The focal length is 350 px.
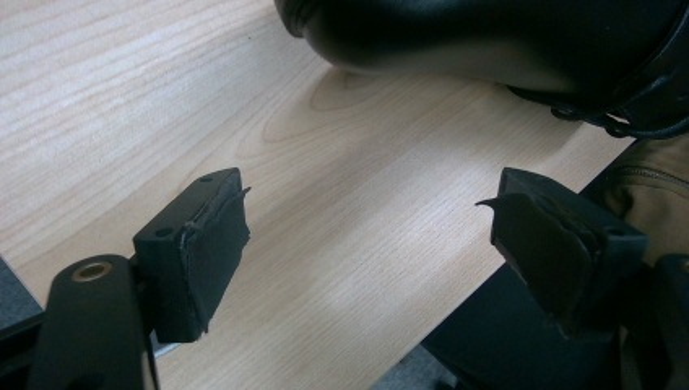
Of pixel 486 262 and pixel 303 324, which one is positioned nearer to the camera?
pixel 303 324

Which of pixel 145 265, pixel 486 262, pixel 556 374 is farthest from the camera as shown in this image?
pixel 556 374

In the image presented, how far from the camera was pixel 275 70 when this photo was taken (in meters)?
0.179

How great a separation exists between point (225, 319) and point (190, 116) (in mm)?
97

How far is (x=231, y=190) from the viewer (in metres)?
0.095

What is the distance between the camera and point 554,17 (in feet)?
0.385

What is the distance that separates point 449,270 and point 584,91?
0.105 m

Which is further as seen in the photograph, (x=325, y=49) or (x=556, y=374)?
(x=556, y=374)

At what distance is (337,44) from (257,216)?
0.091 m

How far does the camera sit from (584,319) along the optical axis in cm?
7.4

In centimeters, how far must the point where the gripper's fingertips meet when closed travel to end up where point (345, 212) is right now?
7.4

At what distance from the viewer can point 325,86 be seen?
0.184 metres

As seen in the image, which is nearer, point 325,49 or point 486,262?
point 325,49

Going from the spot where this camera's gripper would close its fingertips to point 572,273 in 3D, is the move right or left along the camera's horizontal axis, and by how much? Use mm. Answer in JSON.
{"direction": "right", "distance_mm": 44}

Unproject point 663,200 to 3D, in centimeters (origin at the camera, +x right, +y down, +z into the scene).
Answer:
(25.8, 0.4, 28.3)

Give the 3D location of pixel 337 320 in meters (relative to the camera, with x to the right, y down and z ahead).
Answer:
(-0.004, 0.062, 0.175)

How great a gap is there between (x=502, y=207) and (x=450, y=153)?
10.0cm

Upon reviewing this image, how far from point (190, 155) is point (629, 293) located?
16.6 cm

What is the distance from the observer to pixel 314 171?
7.04 inches

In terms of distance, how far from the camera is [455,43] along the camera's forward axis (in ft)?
0.391

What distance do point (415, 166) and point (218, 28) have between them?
12.3 centimetres

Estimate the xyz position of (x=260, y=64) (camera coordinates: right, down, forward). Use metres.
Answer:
(-0.042, -0.066, 0.178)

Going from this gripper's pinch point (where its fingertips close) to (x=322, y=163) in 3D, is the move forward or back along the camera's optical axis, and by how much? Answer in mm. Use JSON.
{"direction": "forward", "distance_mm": 73}

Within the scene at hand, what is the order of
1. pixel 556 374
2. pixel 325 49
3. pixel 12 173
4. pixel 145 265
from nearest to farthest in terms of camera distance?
pixel 145 265
pixel 325 49
pixel 12 173
pixel 556 374

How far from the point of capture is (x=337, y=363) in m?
0.173

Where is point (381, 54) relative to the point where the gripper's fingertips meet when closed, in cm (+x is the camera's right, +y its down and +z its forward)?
(0.7, -4.2, 0.8)

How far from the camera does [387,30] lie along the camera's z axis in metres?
0.109
